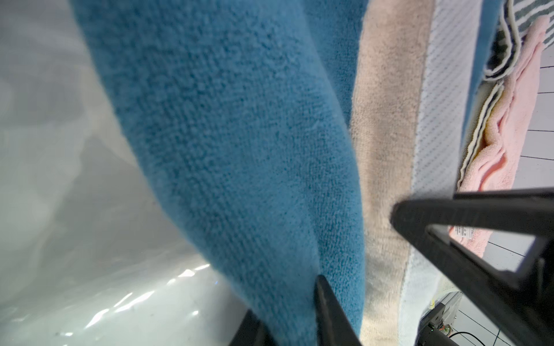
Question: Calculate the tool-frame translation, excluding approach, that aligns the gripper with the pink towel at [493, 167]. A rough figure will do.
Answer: Right by 31 cm, down by 3 cm

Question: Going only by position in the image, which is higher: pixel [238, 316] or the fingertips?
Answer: The fingertips

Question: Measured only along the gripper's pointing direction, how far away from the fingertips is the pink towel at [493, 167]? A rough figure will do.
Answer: About 20 cm

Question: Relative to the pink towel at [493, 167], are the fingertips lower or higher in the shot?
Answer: Lower

